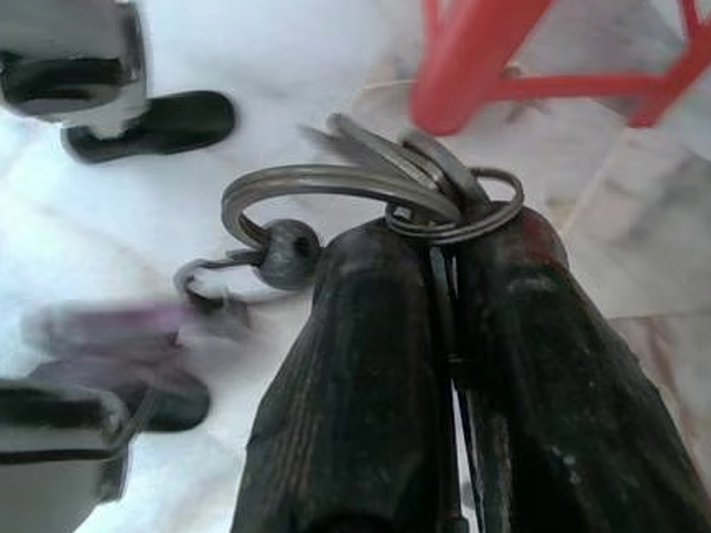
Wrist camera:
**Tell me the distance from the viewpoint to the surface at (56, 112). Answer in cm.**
Its depth is about 39.1 centimeters.

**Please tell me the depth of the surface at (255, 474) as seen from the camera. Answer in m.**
About 0.065 meters.

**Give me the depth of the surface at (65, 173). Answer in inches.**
The depth is 29.5 inches.

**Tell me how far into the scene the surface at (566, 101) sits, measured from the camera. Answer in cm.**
The surface at (566, 101) sits about 81.6 centimeters away.

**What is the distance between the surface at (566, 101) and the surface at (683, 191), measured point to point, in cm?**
About 19.4 centimeters, straight-line.

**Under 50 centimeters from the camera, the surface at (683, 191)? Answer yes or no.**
no

